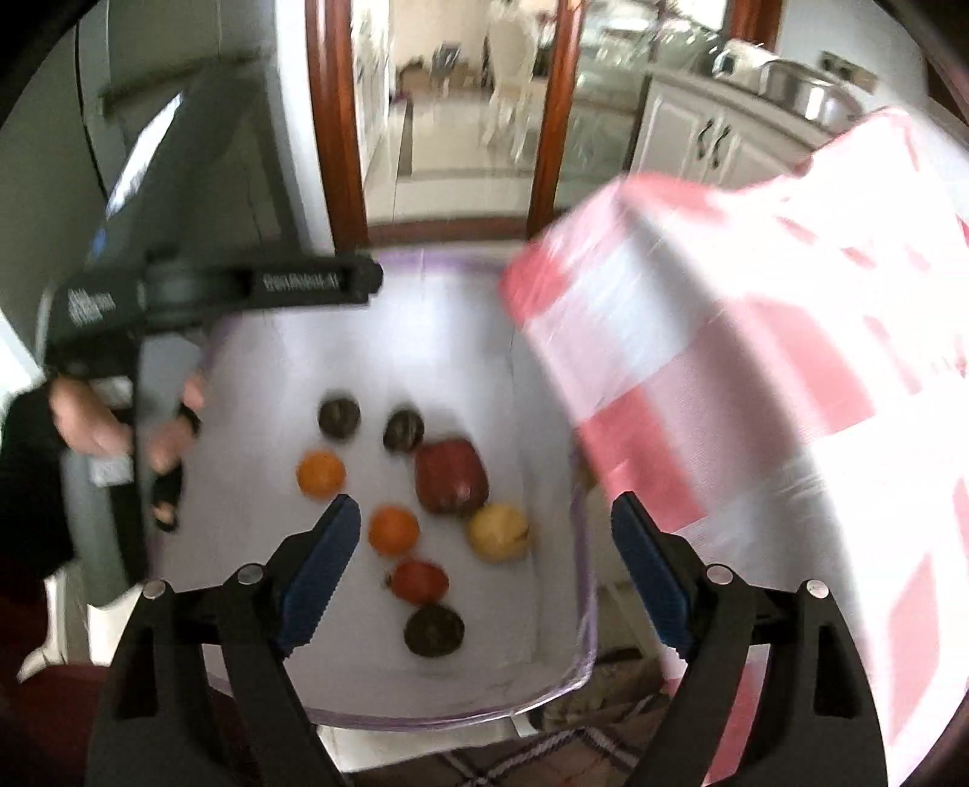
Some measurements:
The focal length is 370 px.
the yellow fruit @ (498, 531) how wide
Answer:
Roughly 1.8 inches.
Guess how far the red fruit @ (421, 580) is from the lens.
Answer:
Looks like 9.4 inches.
From where this photo was taken, how far away is the dark fruit @ (433, 630)?
Answer:
Its depth is about 8.6 inches.
